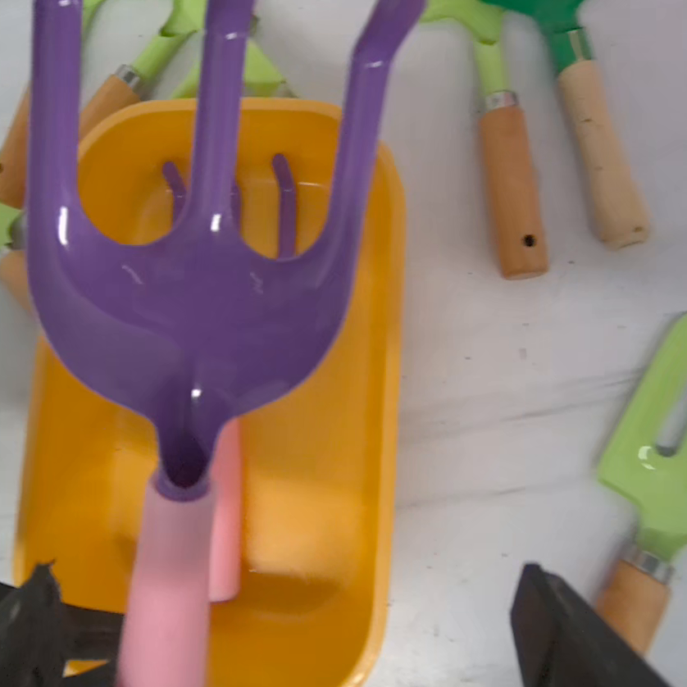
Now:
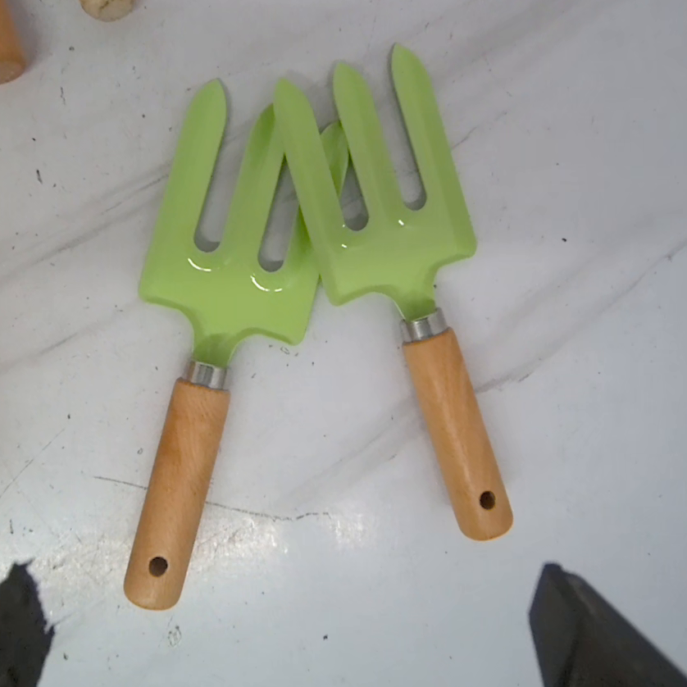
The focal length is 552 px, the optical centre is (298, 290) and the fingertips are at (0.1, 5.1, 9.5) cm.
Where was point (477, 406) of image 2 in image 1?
out of view
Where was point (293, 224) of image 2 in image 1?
out of view
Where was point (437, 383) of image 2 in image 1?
out of view
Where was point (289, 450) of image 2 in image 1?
out of view
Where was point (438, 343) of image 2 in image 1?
out of view
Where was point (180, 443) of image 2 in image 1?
[628, 622]
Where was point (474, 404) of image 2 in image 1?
out of view
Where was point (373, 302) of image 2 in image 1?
out of view
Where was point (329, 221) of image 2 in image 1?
out of view
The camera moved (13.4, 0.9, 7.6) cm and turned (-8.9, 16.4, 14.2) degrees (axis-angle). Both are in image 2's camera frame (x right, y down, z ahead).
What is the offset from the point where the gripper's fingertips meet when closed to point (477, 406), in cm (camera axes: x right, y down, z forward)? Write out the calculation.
Match in image 1: out of view, so can't triangulate
Estimated depth: about 22.3 cm
Right of the camera: about 7.3 cm
Down from the camera: about 4.4 cm
From the fingertips = (right, down, depth) - fingertips = (7.3, 4.4, 22.3) - (0.1, 5.1, 9.5) = (7.2, -0.7, 12.8) cm
Is that point where the fingertips would close? no
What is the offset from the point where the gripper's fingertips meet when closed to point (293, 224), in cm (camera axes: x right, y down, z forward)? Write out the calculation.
Match in image 1: out of view, so can't triangulate
Estimated depth: about 23.0 cm
Right of the camera: about -0.2 cm
Down from the camera: about -2.6 cm
From the fingertips = (right, down, depth) - fingertips = (-0.2, -2.6, 23.0) - (0.1, 5.1, 9.5) = (-0.3, -7.7, 13.5) cm
Is that point where the fingertips would close? no
